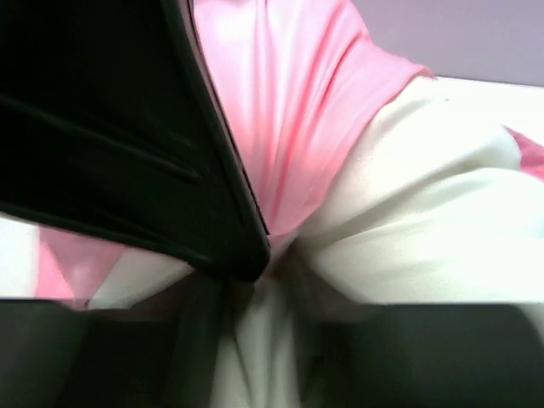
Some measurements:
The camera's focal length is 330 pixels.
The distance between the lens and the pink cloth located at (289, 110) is 15.1 centimetres.
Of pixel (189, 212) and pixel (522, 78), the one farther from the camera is pixel (522, 78).
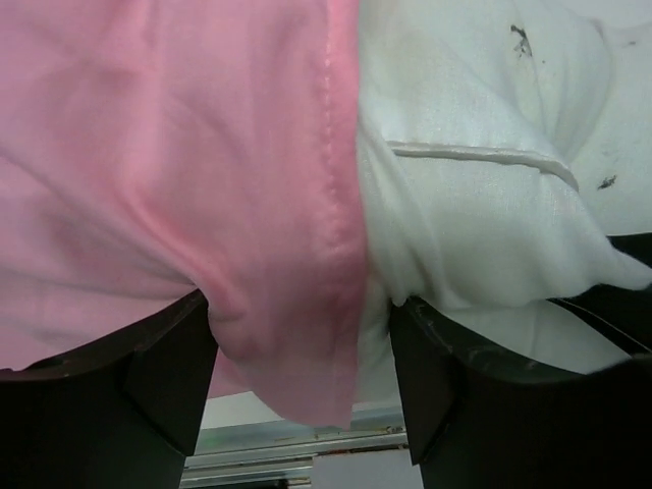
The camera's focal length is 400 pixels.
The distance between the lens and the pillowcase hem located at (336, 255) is 10.4 centimetres.
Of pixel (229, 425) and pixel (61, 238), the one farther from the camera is pixel (229, 425).
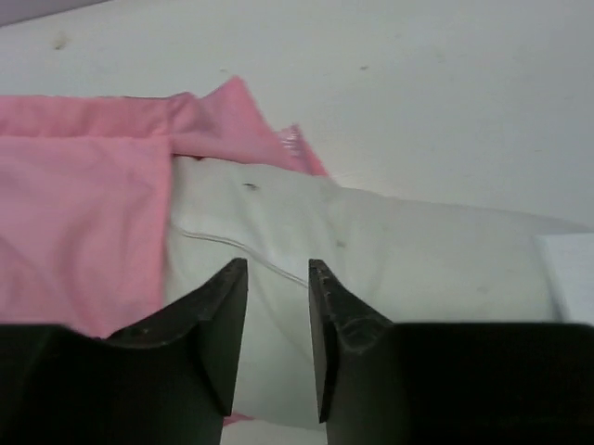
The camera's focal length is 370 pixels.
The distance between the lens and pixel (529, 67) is 51.2 centimetres.
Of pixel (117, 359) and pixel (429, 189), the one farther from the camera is pixel (429, 189).
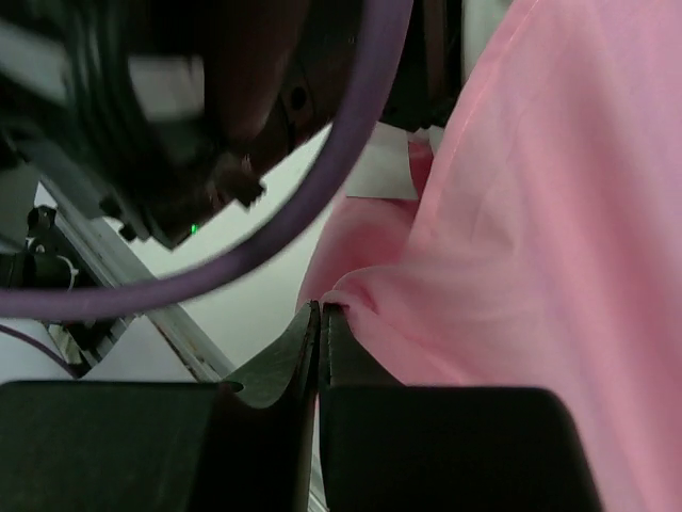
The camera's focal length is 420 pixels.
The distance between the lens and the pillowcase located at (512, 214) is 19.7 centimetres.
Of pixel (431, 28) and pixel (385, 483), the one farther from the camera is pixel (431, 28).
